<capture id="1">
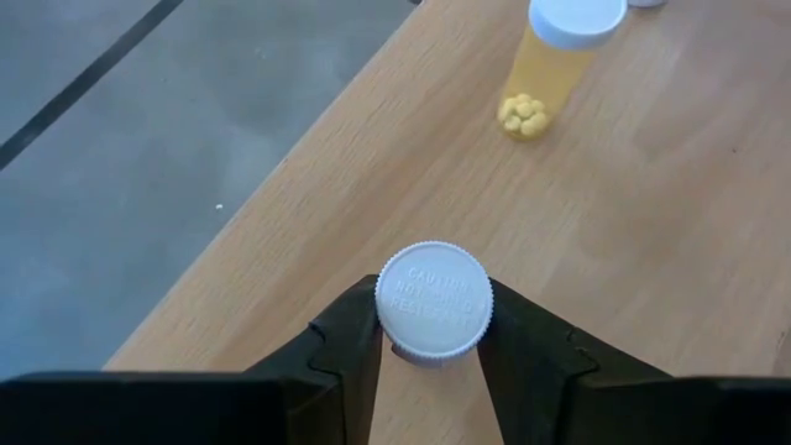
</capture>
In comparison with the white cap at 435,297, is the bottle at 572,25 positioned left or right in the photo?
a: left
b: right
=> b
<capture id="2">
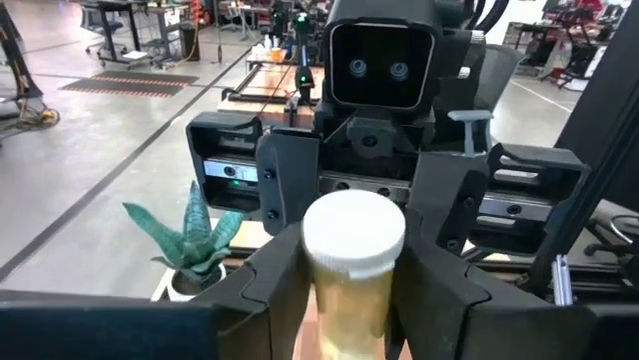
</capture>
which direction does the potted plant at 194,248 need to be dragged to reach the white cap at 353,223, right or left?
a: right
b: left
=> a
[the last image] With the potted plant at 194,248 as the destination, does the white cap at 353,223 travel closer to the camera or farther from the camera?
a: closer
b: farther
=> b
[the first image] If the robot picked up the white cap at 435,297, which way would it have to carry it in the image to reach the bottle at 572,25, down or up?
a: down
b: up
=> b
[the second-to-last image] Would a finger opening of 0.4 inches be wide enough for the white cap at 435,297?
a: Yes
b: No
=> b
